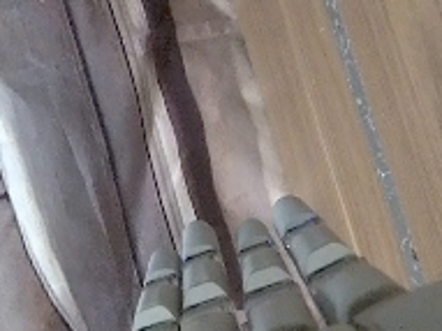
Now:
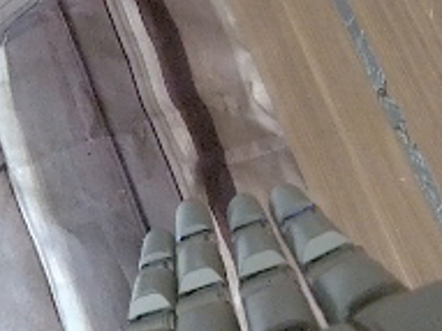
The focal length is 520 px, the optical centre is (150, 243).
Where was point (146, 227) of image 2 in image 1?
[93, 96]
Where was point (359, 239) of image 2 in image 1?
[290, 112]
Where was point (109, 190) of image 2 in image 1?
[58, 54]
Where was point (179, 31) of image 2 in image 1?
out of view
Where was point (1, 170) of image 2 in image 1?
out of view
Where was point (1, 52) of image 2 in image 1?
out of view
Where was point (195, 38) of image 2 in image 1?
out of view
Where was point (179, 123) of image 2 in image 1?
out of view
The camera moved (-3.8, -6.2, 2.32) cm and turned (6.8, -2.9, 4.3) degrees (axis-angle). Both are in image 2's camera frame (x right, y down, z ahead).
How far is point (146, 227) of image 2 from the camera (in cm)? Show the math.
Same point in image 1: (93, 96)
Lens distortion: small, but non-square pixels can throw off triangulation
Depth ~ 56.3 cm
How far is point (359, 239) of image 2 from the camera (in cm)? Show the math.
Same point in image 1: (290, 112)
Lens distortion: small, but non-square pixels can throw off triangulation
Depth ~ 46.0 cm
